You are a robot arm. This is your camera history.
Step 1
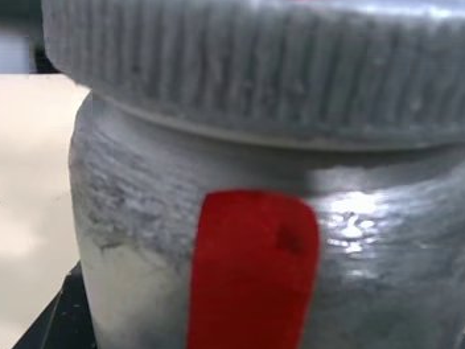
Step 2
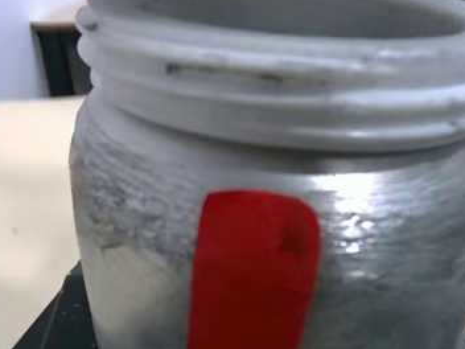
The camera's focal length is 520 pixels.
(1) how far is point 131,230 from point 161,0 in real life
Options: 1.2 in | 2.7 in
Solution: 1.2 in
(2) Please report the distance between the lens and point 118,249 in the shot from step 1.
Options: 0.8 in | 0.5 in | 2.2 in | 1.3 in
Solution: 2.2 in
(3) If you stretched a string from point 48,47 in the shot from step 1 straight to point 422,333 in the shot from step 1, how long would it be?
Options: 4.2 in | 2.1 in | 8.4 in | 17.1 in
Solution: 2.1 in
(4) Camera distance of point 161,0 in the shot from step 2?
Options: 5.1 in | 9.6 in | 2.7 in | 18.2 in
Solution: 2.7 in
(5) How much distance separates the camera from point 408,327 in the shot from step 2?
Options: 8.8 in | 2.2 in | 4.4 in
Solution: 2.2 in
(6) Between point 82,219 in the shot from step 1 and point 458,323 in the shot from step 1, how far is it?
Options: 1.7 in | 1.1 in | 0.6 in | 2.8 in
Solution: 1.7 in
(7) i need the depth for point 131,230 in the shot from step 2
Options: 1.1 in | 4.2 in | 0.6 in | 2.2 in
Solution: 2.2 in
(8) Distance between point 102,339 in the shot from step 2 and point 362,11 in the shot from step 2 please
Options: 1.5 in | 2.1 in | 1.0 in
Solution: 2.1 in
